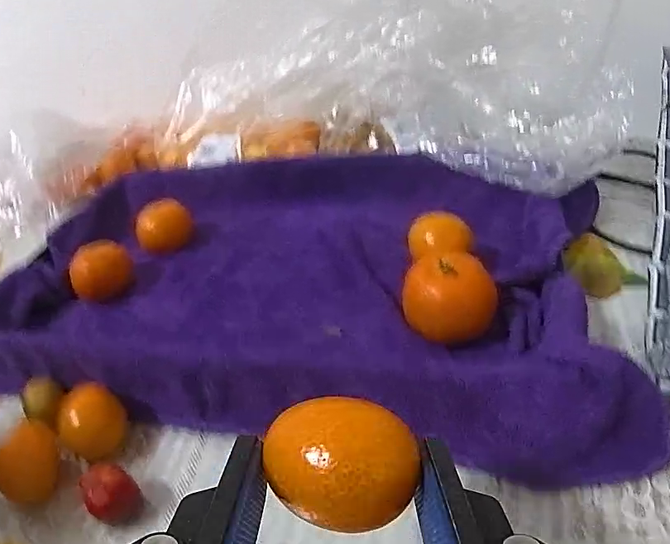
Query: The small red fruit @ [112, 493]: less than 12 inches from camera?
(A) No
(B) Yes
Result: B
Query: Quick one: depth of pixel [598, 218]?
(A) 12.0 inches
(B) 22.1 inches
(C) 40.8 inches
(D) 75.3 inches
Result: A
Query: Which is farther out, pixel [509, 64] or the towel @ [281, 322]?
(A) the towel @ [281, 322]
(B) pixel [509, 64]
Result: B
